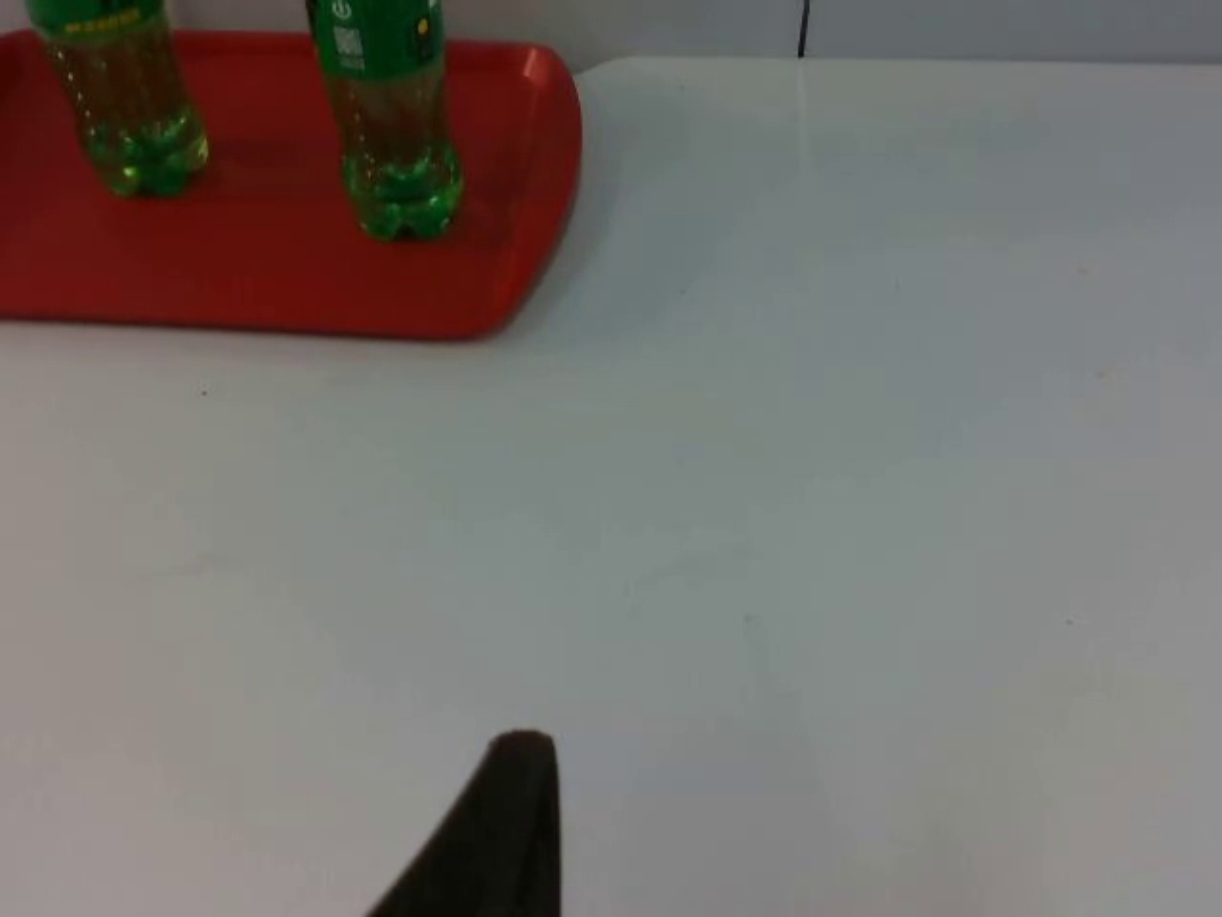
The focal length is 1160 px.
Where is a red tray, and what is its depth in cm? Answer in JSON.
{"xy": [260, 247], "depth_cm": 61.2}
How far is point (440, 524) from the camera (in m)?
0.497
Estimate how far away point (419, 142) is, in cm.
58.0
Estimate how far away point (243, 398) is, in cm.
54.8
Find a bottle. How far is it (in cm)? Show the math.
Pixel: (379, 46)
Edge pixels: (339, 123), (443, 109)
Apparent span = sqrt((443 - 339)**2 + (123 - 109)**2) = 105 px
Physical span ~ 5.1 cm
Distance from the camera = focal length * physical span / apparent span = 1160 * 5.1 / 105 = 56.3 cm
